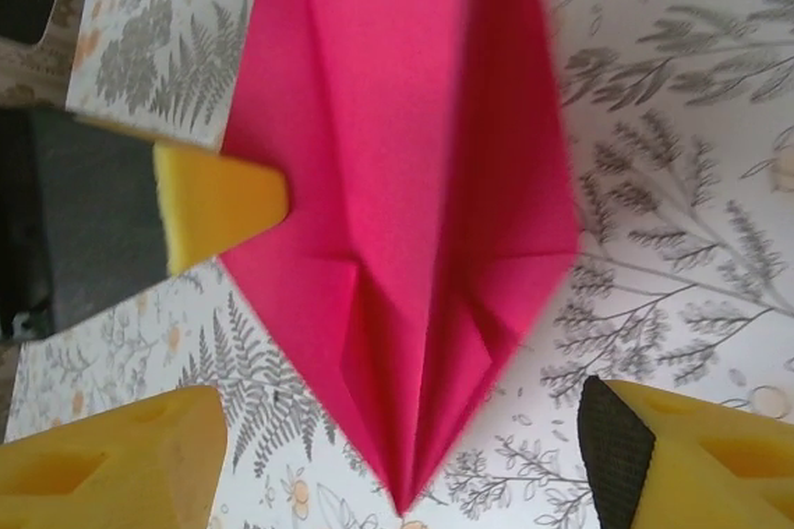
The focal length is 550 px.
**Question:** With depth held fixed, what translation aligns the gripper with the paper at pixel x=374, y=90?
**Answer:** Left 7 mm; up 34 mm

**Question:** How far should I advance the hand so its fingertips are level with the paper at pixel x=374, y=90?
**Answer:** 86 mm

